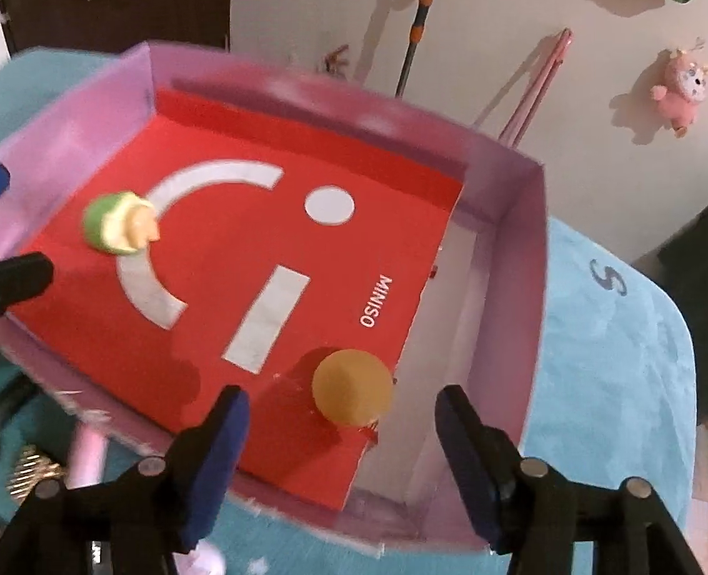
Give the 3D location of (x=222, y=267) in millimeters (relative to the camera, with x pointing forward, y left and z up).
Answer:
(216, 77, 12)

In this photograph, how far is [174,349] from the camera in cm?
18.5

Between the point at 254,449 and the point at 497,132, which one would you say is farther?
the point at 497,132

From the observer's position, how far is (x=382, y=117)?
234mm

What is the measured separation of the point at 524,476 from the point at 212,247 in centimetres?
20.6

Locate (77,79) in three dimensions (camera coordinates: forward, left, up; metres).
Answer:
(0.305, 0.313, 0.242)

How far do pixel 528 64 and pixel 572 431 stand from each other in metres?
1.072

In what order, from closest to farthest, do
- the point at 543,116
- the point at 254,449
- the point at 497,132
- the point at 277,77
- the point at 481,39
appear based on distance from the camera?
the point at 254,449 < the point at 277,77 < the point at 481,39 < the point at 543,116 < the point at 497,132

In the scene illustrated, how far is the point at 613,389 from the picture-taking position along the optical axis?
0.218 m

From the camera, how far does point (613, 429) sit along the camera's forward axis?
203 millimetres

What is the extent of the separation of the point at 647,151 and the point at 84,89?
53.23 inches

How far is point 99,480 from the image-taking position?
0.141 m

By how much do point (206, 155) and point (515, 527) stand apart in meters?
0.284

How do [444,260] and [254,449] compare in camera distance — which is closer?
[254,449]

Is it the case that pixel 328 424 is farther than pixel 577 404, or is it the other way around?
pixel 577 404

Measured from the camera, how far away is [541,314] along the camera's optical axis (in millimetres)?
151

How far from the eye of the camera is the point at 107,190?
23.0cm

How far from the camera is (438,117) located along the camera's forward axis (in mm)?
220

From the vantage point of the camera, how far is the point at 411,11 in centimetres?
90.2

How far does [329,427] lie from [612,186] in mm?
1321

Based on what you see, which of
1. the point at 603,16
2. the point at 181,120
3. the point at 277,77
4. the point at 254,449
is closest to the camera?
the point at 254,449

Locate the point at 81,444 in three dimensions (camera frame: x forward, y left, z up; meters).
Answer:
(0.136, 0.128, -0.074)

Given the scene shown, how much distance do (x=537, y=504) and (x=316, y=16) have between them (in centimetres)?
133.1
